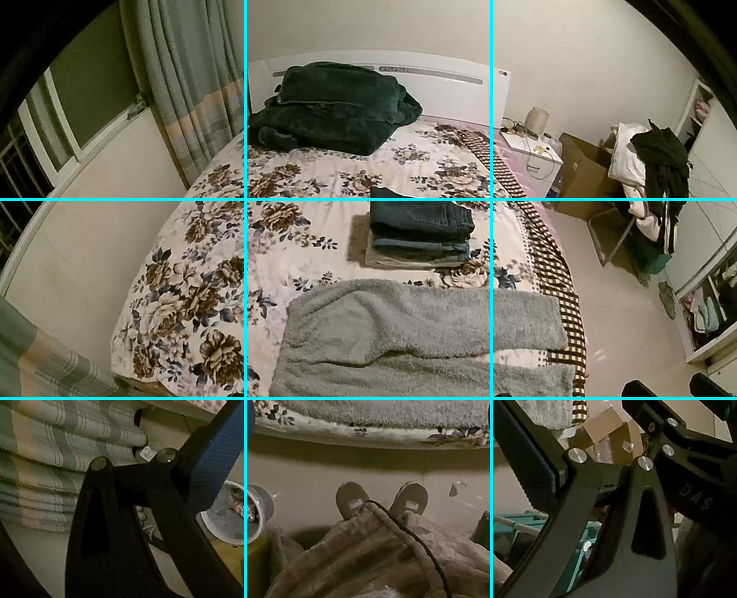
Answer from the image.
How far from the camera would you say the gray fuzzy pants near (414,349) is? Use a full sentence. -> The estimated depth of the gray fuzzy pants near (414,349) from the camera is 753 mm.
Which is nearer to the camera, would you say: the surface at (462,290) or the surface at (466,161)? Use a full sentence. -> Checking the surface at (462,290) against the surface at (466,161), the one with less depth is the surface at (462,290).
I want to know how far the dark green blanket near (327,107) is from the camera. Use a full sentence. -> The distance from the camera to the dark green blanket near (327,107) is 1200 mm.
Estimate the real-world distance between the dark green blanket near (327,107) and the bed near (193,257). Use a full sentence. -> Going straight from the dark green blanket near (327,107) to the bed near (193,257) covers 1022 mm.
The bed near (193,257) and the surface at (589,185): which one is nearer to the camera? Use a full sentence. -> Between the bed near (193,257) and the surface at (589,185), the one more in the foreground is the bed near (193,257).
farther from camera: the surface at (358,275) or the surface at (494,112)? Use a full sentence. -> Comparing the surface at (494,112) and the surface at (358,275), the more distant object is the surface at (494,112).
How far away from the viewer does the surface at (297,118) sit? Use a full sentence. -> Measured from the camera, the surface at (297,118) is 1187 mm away.
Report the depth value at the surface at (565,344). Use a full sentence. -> The estimated depth of the surface at (565,344) from the camera is 745 mm.
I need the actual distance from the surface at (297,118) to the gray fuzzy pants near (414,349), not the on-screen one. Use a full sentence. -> The distance from the surface at (297,118) to the gray fuzzy pants near (414,349) is 1286 mm.
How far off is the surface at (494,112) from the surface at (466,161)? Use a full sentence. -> Taking depth into account, the surface at (466,161) and the surface at (494,112) are 784 mm apart.
